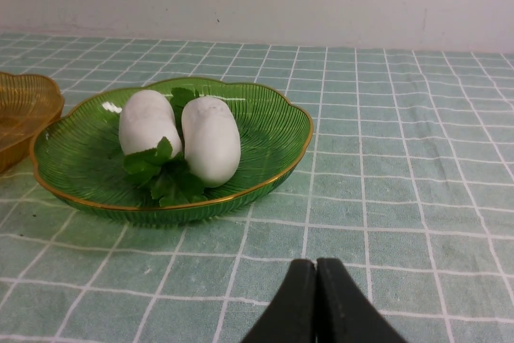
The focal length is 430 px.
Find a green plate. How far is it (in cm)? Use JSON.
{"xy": [75, 148], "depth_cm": 41.7}
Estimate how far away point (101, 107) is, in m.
0.455
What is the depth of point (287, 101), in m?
0.462
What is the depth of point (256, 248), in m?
0.333
